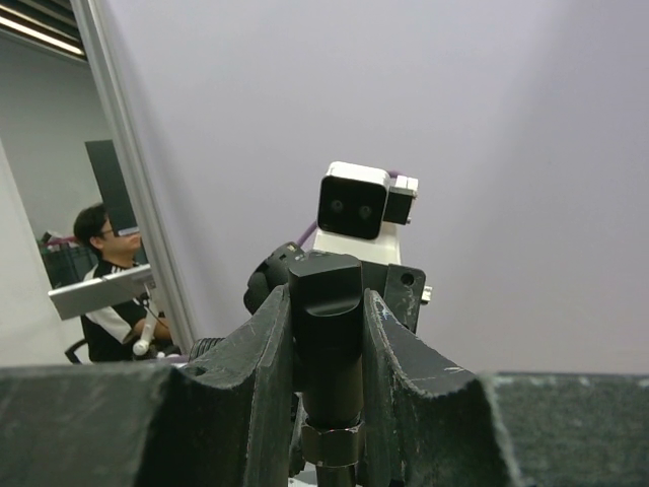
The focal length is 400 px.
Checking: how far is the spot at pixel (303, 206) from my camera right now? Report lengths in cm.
Approx. 65.6 centimeters.

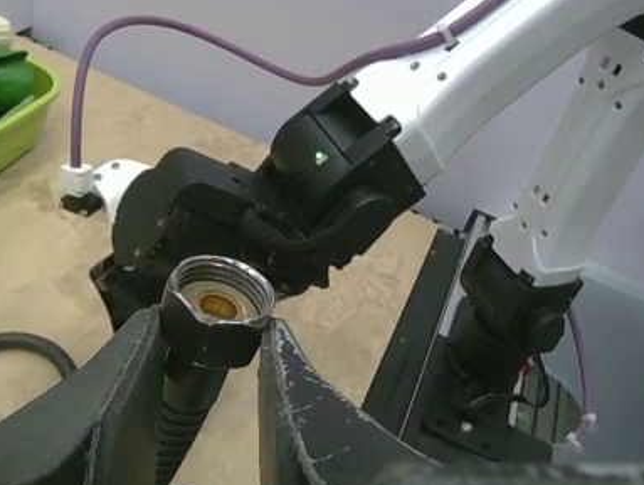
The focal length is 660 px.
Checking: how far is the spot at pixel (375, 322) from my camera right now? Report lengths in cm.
Approx. 67.7 centimeters.

